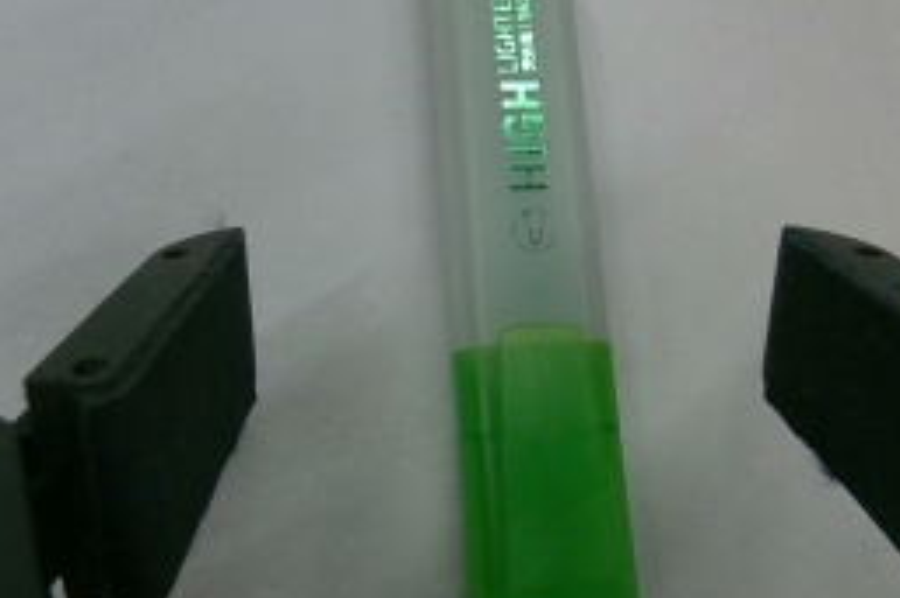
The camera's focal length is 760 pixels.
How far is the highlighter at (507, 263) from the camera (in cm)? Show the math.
True span ≈ 2.4 cm
Endpoints: (447, 270), (597, 255)
Span in the image = √((597 - 447)² + (270 - 255)²) = 151 px
Distance from the camera = focal length × true span / span in the image = 760 × 2.4 / 151 = 12.1 cm
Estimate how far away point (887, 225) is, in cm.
13.9
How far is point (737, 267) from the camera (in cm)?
13.3
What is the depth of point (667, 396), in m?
0.125
